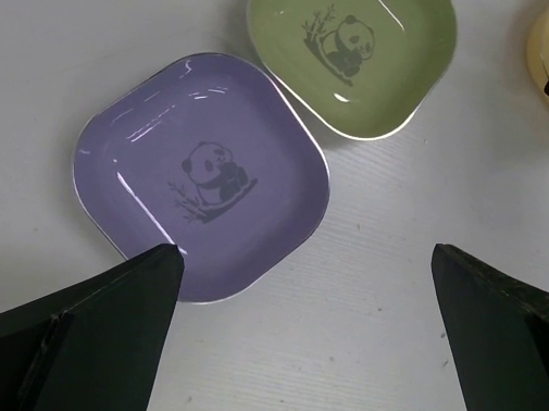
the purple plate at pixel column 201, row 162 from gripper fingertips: 174 mm
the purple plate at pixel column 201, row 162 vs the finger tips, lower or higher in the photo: higher
